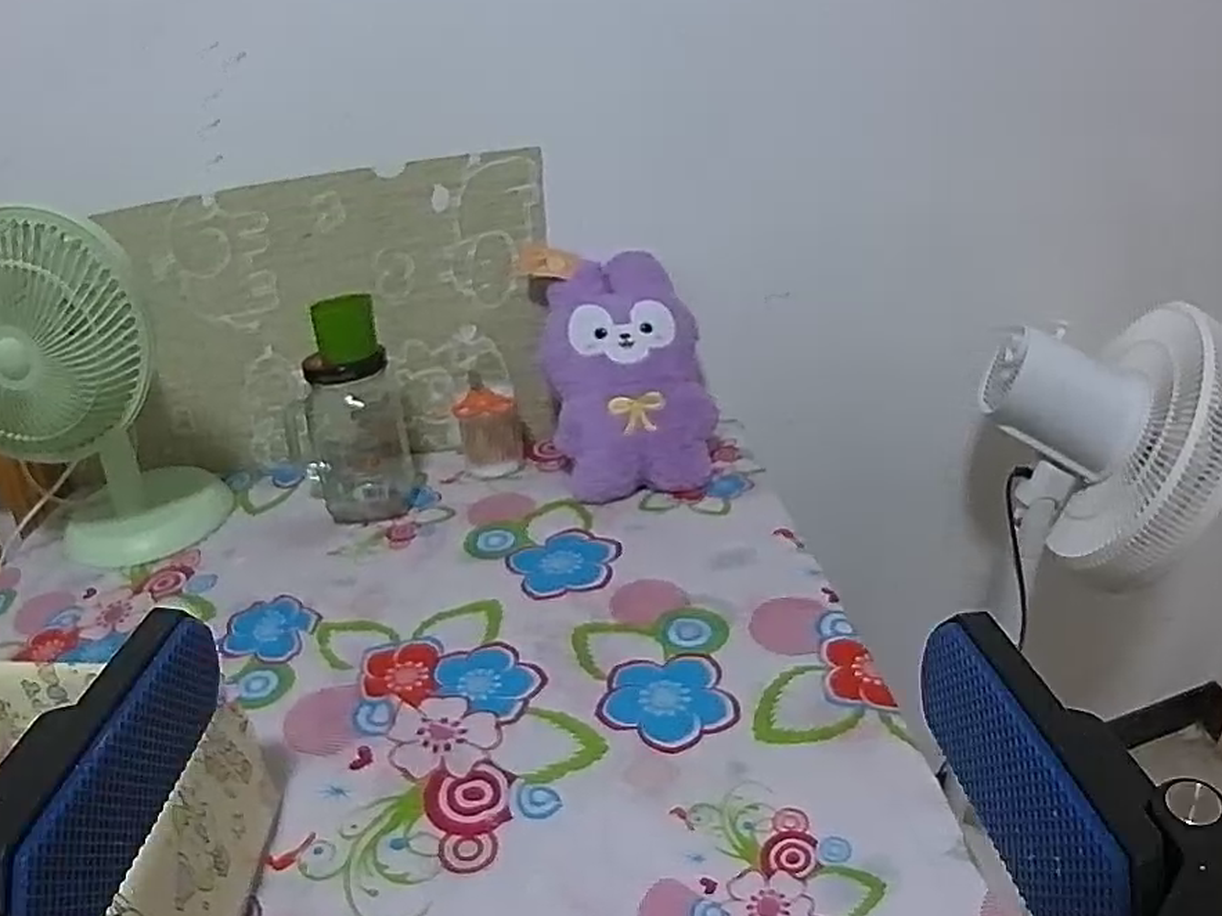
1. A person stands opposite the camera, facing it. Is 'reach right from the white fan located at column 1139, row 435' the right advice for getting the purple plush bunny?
yes
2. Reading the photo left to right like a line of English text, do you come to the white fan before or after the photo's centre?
after
